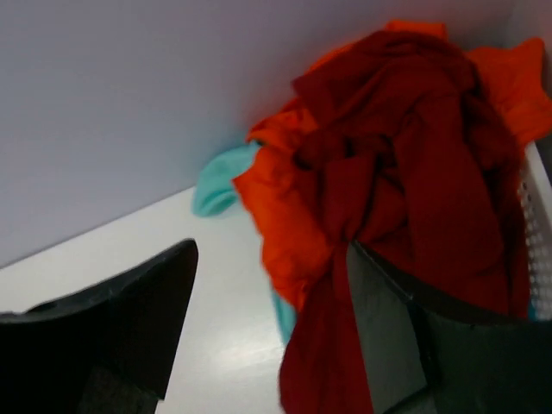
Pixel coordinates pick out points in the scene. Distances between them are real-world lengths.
* **distance from the spot at pixel <379, 216> to the spot at pixel <169, 103>:** 9 inches
* **the spot at pixel <169, 103> depth from viewpoint:** 14 inches
* **dist the spot at pixel <385, 303> to the spot at pixel <410, 121>:** 9 inches
* **the spot at pixel <379, 216> to the spot at pixel <385, 303> depth separation:** 8 inches
* **far object the spot at pixel <385, 141> vs the spot at pixel <123, 348>:** the spot at pixel <385, 141>
* **camera range to the spot at pixel <410, 121>:** 11 inches
